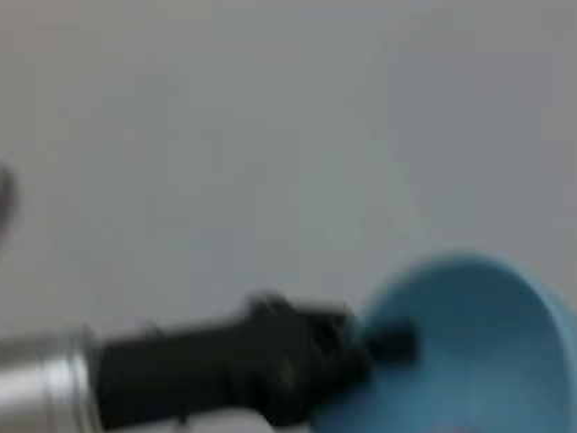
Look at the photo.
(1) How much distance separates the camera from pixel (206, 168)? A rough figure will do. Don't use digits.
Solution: sixty-eight centimetres
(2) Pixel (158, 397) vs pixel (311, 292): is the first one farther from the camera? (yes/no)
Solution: no
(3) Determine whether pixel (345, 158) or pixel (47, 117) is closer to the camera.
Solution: pixel (345, 158)
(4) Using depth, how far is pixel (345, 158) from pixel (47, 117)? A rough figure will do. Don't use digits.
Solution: twenty-nine centimetres
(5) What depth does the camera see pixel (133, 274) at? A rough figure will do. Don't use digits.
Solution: seventy-seven centimetres
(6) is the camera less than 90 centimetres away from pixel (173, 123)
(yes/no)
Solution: yes
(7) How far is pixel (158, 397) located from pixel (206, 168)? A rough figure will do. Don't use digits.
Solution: thirty centimetres
